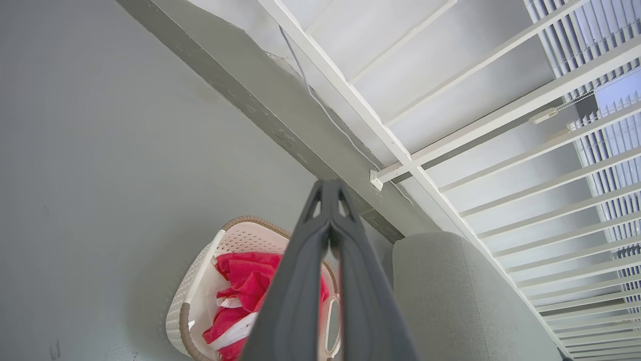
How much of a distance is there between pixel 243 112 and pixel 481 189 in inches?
41.03

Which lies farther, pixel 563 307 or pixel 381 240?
pixel 563 307

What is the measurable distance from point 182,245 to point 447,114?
1060mm

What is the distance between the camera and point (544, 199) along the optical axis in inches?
40.25

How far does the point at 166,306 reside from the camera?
0.407 m

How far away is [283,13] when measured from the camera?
664 millimetres

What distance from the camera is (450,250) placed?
688mm

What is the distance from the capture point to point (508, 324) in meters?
0.570

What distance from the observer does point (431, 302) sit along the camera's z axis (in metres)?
0.618

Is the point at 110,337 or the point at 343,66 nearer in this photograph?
the point at 110,337

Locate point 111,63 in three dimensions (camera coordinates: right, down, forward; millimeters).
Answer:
(-457, -240, 517)

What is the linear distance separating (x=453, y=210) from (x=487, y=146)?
0.310 meters

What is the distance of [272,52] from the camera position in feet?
2.959

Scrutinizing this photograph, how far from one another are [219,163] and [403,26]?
0.774 meters

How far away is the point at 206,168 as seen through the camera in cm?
57.6

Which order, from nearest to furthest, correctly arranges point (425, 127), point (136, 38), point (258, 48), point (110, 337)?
point (110, 337) < point (136, 38) < point (258, 48) < point (425, 127)

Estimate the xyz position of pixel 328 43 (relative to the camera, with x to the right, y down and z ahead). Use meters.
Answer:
(0.033, -0.494, 0.931)
